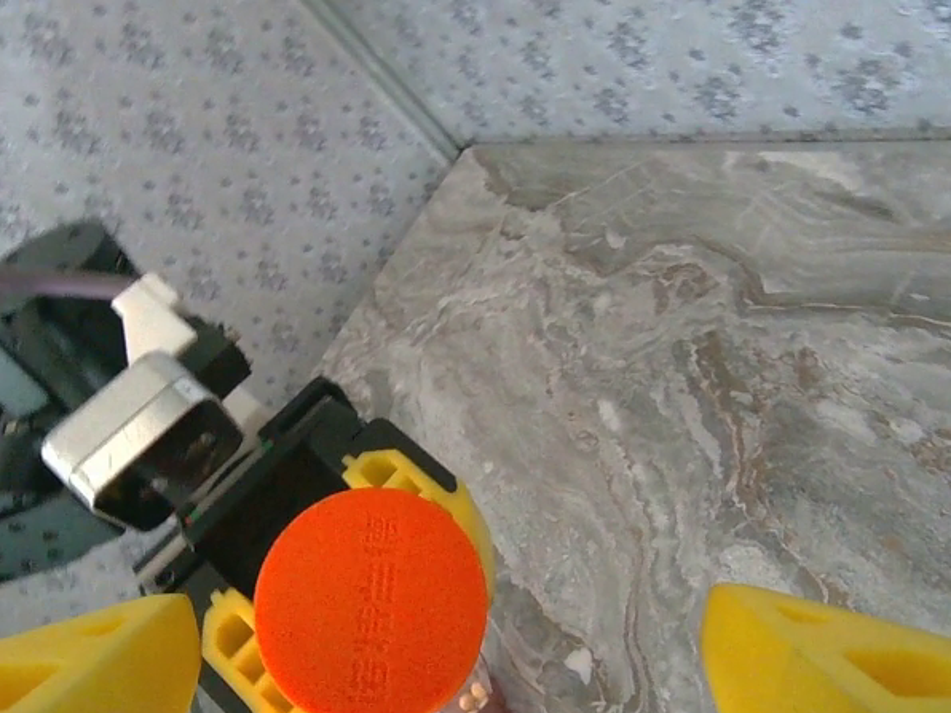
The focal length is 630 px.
Input: Which way is the orange cap from the fingertips, left or right, and how far? Give it in mm. Roughly is fine. Number only. Positive means right.
Output: -16
Input: How far must the jaws travel forward to reach the level of the orange cap? Give it in mm. Roughly is fine. Number only.
Output: 31
